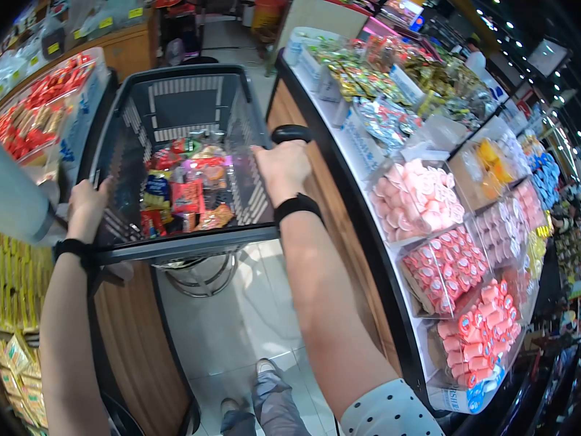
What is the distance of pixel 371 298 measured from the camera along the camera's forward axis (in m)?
0.58

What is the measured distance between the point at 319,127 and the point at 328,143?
70 mm

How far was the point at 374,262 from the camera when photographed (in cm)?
53.2

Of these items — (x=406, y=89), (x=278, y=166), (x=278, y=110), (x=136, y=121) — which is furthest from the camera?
(x=278, y=110)

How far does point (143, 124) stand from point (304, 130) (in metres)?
0.44

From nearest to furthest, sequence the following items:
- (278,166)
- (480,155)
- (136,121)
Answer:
(278,166)
(136,121)
(480,155)

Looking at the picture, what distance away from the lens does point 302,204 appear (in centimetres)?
26.4

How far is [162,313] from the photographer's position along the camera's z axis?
88.5 centimetres

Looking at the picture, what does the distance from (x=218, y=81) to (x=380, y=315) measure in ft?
2.53

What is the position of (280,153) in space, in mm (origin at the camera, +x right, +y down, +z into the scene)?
(-15, -99, 331)

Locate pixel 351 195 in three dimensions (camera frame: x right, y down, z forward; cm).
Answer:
(16.0, -5.9, 56.8)

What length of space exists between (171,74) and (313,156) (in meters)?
0.52

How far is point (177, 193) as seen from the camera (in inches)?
19.12

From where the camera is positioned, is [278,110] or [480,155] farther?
[278,110]

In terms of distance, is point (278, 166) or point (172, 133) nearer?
point (278, 166)

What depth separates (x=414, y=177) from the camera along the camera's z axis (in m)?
0.47

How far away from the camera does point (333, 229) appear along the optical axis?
28.22 inches

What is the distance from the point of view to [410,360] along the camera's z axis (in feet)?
1.40

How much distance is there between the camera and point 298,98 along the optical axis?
0.72m

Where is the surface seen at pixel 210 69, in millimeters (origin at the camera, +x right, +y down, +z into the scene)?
(-216, -402, 476)

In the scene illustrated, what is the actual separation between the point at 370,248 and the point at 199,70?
2.156 ft

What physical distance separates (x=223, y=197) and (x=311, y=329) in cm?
46.8
